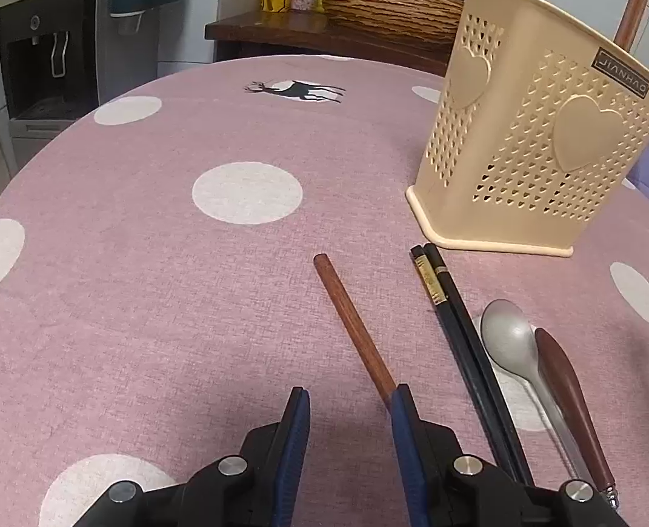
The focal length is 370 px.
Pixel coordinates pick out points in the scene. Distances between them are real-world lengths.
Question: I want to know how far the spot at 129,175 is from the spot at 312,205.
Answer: 5.1 inches

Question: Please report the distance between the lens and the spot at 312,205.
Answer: 8.9 inches

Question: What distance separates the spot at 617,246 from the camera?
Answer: 10.8 inches

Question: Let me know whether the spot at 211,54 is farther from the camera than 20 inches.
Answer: yes

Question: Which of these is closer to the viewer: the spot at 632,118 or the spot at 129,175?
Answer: the spot at 632,118

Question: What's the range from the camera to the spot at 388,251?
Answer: 8.1 inches

